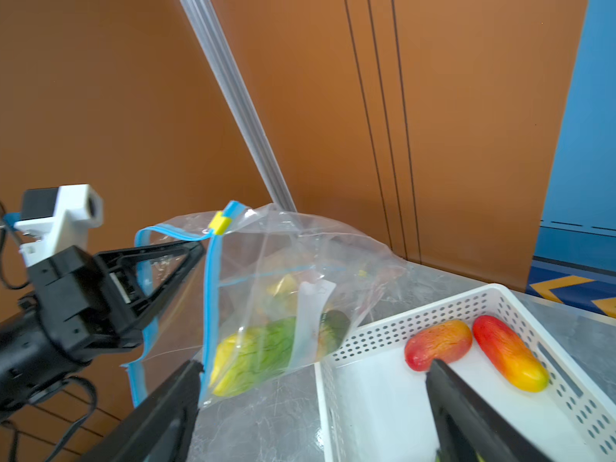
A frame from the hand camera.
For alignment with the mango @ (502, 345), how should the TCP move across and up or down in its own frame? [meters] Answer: right by 0.291 m and down by 0.247 m
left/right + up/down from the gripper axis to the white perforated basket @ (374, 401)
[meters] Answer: right by 0.101 m and down by 0.362 m
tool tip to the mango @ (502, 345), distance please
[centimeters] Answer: 44.2 cm
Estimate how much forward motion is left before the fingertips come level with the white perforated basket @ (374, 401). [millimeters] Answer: 210 mm
